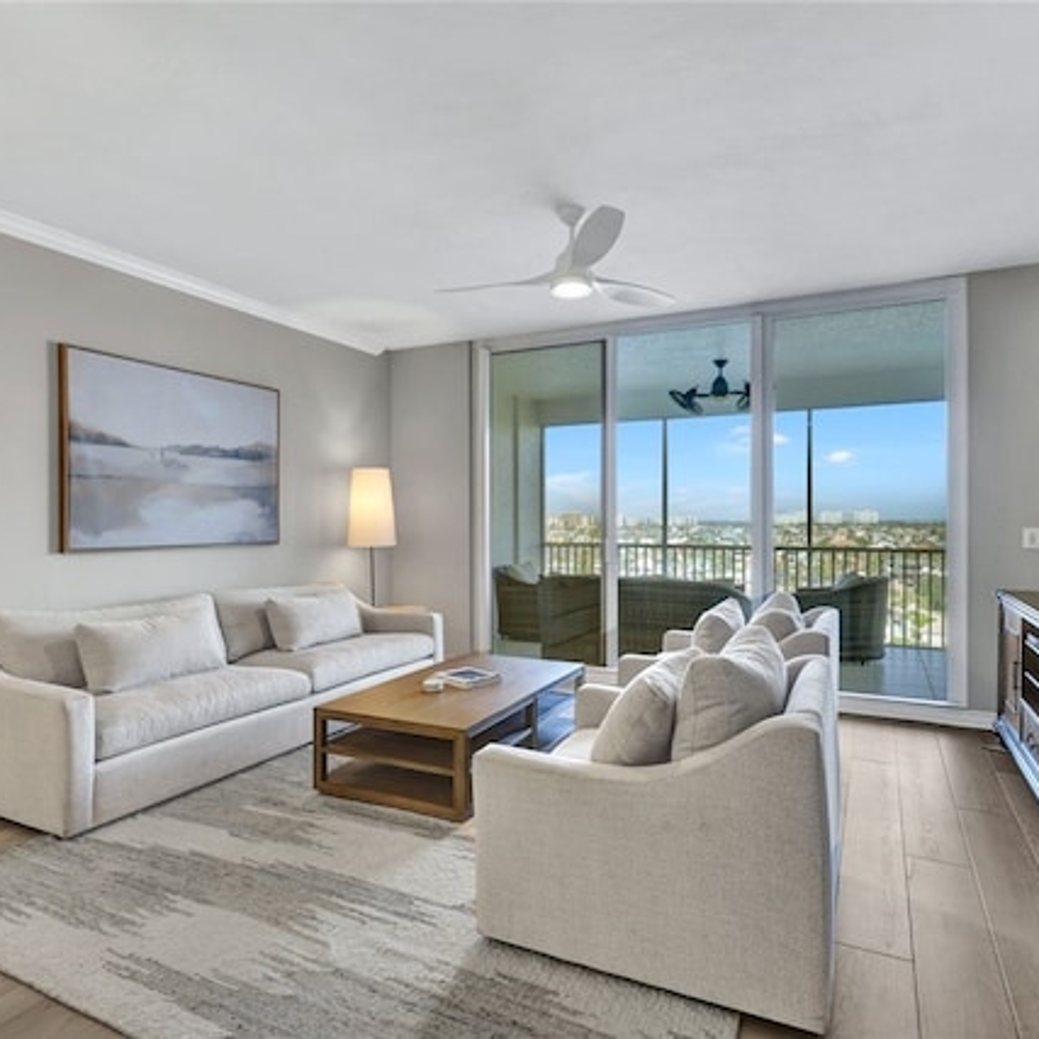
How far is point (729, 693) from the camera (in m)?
1.750
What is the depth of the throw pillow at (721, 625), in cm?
255.1
